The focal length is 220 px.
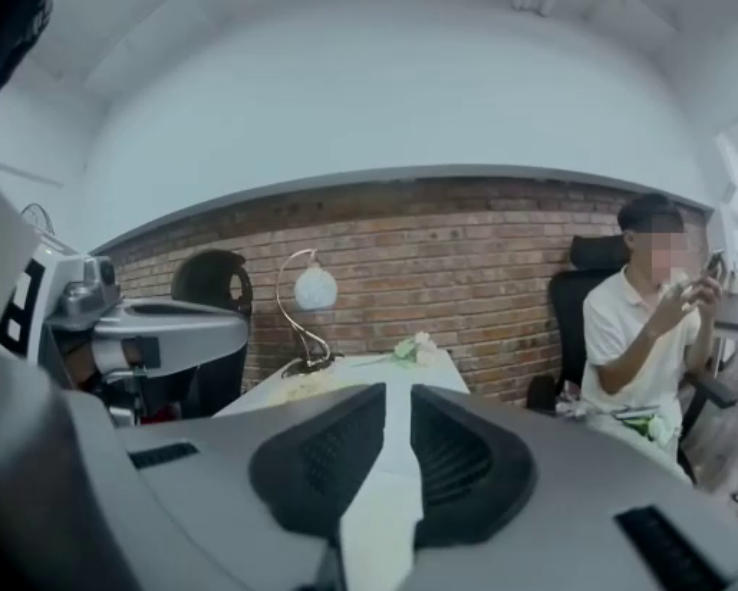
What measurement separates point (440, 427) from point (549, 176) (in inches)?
41.81

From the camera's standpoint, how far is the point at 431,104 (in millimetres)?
630

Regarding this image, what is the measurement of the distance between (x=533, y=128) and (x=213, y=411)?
58.63 inches

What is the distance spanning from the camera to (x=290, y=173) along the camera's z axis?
71.0 centimetres

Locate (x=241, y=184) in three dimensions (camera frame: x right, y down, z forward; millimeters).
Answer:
(-510, -420, 738)

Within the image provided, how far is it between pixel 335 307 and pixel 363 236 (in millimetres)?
299

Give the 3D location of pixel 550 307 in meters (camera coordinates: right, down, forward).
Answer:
(0.771, 0.064, 0.737)

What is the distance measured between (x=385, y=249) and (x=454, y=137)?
0.502 m

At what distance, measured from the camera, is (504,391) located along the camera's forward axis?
30.96 inches

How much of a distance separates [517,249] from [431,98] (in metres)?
0.711

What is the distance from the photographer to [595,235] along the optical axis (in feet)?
2.227

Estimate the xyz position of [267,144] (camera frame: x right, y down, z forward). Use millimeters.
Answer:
(-420, -585, 717)

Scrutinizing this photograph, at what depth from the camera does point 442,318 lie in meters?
0.804

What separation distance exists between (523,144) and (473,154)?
0.238m

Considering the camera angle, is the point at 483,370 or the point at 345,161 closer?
the point at 345,161

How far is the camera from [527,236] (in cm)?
73.6

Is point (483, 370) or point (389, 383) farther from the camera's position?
point (483, 370)

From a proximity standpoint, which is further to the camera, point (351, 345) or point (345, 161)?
point (351, 345)

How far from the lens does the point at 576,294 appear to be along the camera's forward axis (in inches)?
23.89

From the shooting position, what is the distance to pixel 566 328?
63.5cm

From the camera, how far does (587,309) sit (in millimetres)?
479
